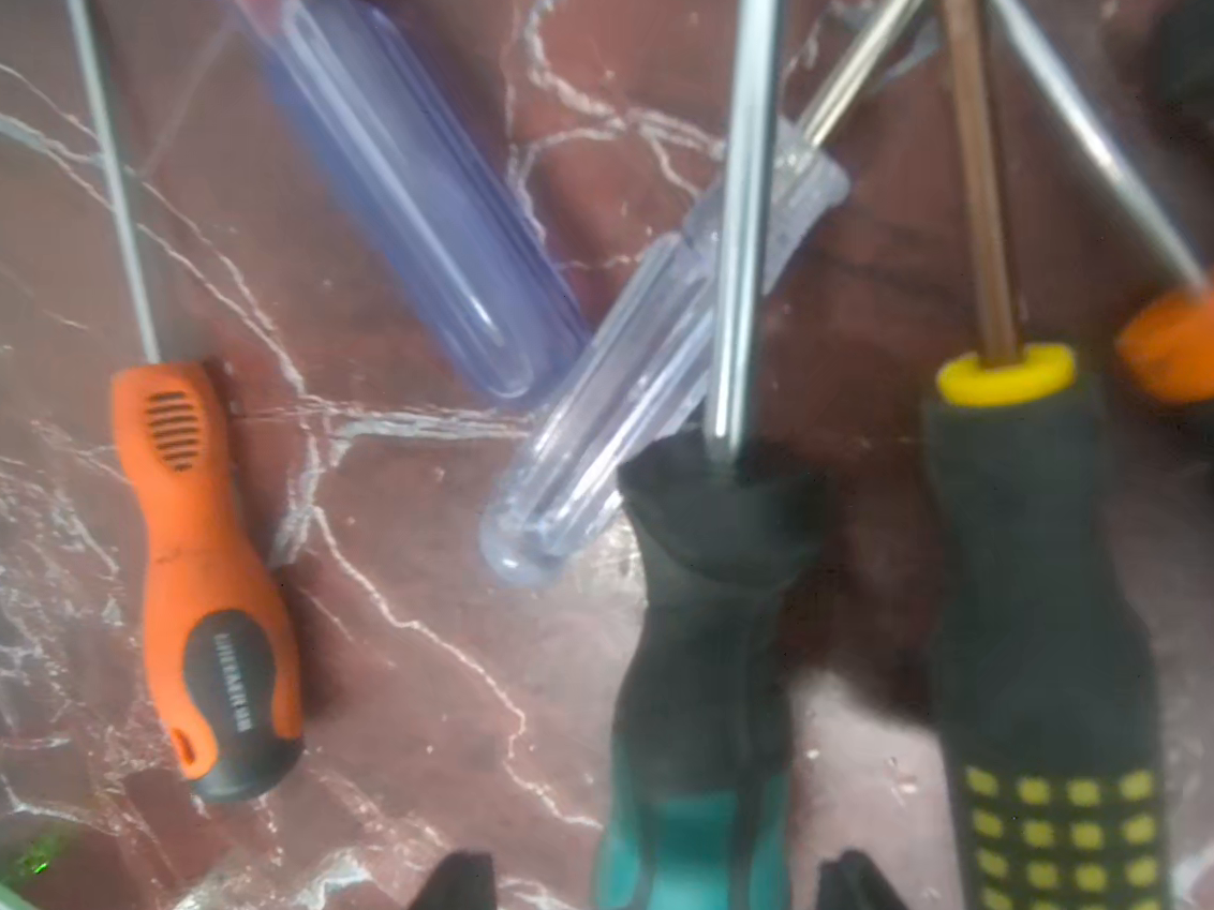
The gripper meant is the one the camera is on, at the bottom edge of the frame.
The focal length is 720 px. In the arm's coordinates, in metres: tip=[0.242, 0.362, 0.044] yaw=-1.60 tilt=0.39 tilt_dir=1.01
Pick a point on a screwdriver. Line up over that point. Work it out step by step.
Screwdriver: at (221, 639)
Where the gripper would land: (663, 873)
Gap right in the image: about -0.096 m
Gap up in the image: about 0.007 m
Image right, in the arm's axes = (cos(yaw), sin(yaw)) = (cos(-1.60), sin(-1.60)) = (-0.029, -1.000)
Image up, in the arm's axes = (-sin(yaw), cos(yaw)) = (1.000, -0.029)
Move = gap right * image right + gap up * image up = -0.096 * (-0.029, -1.000) + 0.007 * (1.000, -0.029) = (0.010, 0.096) m
Goal = tip + move = (0.242, 0.362) + (0.010, 0.096) = (0.252, 0.458) m
Distance to move = sqrt(0.010^2 + 0.096^2) = 0.097 m
Lined up before the move (within 0.02 m)? 0.097 >= 0.02, so no
